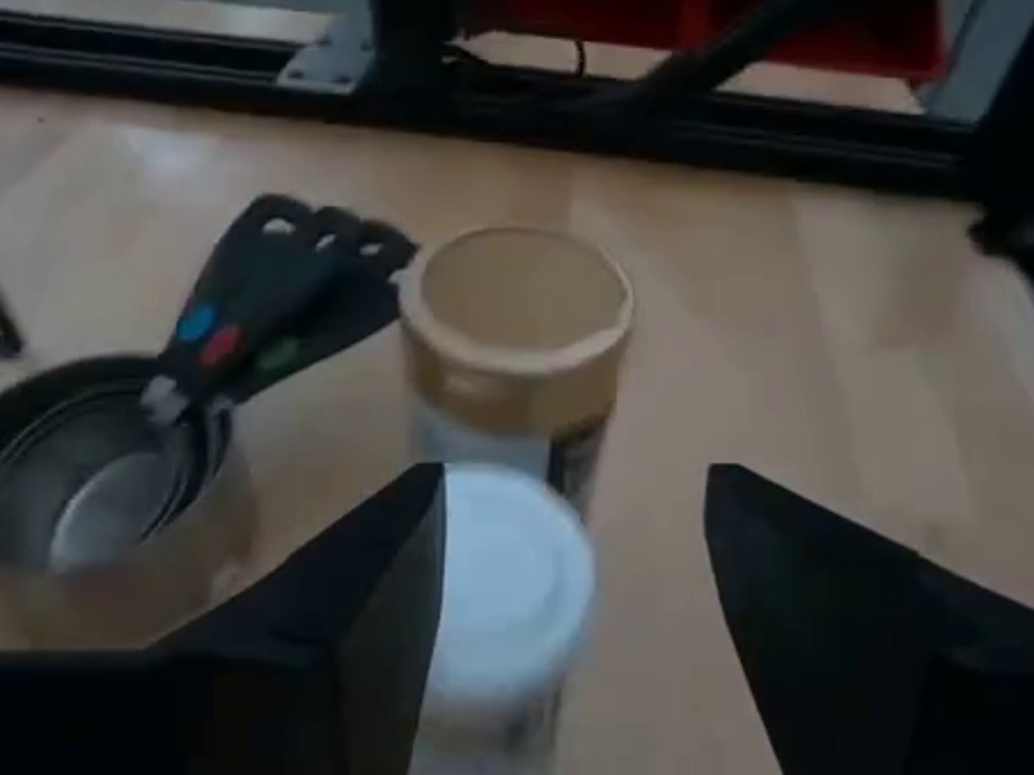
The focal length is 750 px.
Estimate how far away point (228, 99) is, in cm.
47.8
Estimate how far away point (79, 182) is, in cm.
41.2
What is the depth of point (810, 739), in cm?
7.7
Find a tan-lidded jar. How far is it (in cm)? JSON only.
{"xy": [514, 294], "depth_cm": 20.5}
